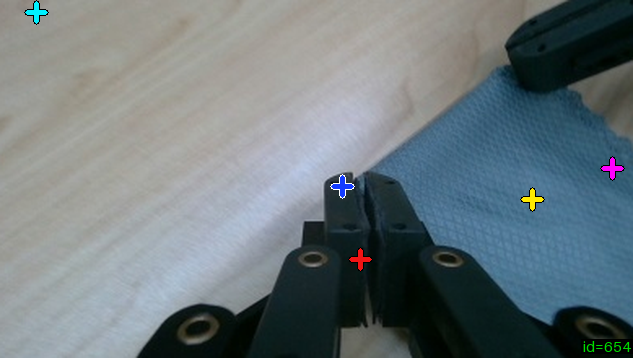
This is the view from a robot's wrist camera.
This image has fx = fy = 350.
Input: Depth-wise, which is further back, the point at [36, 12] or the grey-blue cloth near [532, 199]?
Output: point at [36, 12]
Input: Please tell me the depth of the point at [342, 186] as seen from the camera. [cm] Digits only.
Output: 9.8
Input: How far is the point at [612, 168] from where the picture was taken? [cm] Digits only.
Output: 12.3
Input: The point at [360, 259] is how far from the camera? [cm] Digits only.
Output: 7.8
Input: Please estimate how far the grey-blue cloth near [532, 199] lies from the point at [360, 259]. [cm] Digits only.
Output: 7.3
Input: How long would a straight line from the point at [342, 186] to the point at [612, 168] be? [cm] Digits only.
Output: 10.2
